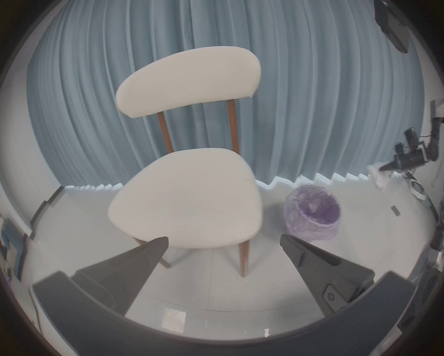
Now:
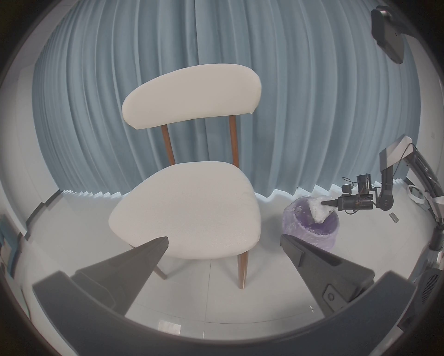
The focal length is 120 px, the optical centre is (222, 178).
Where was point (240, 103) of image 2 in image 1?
[239, 86]
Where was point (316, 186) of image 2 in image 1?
[317, 174]
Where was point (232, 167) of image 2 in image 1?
[232, 153]
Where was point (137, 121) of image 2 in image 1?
[131, 109]
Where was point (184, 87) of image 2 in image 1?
[180, 71]
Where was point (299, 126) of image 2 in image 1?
[301, 112]
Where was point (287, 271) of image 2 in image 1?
[288, 259]
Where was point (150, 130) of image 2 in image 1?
[146, 119]
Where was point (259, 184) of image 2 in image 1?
[260, 171]
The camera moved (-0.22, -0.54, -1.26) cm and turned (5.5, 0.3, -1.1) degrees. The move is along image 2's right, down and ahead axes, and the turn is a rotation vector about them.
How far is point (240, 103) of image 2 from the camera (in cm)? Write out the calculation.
Same point in image 1: (239, 86)
Lens distortion: too large to triangulate
Depth ≈ 32.4 cm
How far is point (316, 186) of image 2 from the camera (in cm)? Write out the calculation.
Same point in image 1: (317, 174)
Lens distortion: too large to triangulate
Depth ≈ 88.7 cm
